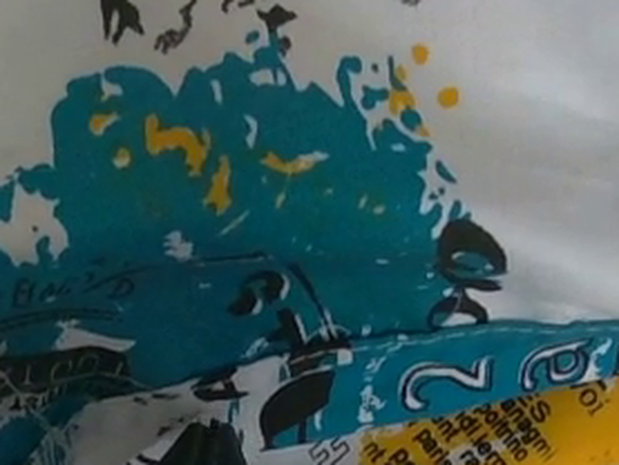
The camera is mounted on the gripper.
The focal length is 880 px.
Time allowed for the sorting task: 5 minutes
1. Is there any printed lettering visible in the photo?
Yes, there is printed lettering in the photo.
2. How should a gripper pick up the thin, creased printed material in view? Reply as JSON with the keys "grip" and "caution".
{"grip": "pinch a loose fold gently", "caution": "lift slowly to avoid tearing or snagging it"}
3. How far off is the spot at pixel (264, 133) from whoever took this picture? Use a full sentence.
Seen from the camera, the spot at pixel (264, 133) lies at a depth of 12.5 centimeters.
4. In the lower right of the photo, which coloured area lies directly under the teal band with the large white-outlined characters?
A yellow area with small dark print is under the teal band.
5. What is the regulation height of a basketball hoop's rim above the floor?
10 feet (about 3.05 m)
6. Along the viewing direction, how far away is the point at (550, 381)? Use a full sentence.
In this image, the depth of the point at (550, 381) is roughly 16.9 centimeters.
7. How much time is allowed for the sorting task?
The sorting task is allowed 5 minutes.
